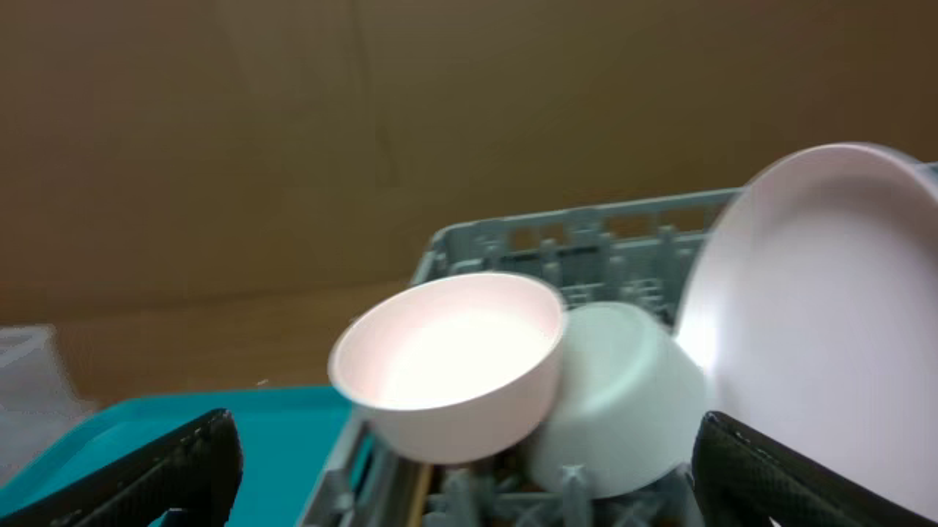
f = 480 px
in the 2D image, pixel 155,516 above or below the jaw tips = below
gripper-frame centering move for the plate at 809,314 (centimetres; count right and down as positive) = [16.0, 4.2]
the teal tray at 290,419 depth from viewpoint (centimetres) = 40.9
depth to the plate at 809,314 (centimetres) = 21.9
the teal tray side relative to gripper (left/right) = left
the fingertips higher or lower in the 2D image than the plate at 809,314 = lower
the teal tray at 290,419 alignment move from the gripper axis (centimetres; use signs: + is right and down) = [-15.2, 22.3]
